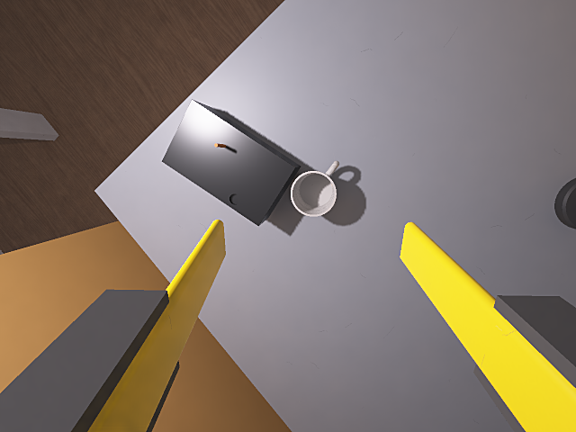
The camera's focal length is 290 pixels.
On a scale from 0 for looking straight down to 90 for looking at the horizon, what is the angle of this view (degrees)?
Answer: 15 deg
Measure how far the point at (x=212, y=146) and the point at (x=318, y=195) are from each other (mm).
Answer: 202 millimeters
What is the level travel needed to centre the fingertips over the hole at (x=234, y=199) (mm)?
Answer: 163 millimeters
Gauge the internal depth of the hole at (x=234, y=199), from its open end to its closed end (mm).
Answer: 5 millimeters
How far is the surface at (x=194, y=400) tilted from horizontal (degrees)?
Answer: 90 deg
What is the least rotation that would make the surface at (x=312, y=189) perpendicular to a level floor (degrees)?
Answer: 90 deg
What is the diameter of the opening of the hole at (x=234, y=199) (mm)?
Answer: 19 millimeters
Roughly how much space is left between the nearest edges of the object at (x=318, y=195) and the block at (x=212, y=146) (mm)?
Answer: 9 millimeters
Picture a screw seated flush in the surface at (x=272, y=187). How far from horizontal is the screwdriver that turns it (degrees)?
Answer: 90 deg
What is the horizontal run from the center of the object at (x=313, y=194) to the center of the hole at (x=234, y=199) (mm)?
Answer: 132 millimeters
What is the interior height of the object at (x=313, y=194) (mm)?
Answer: 57 millimeters
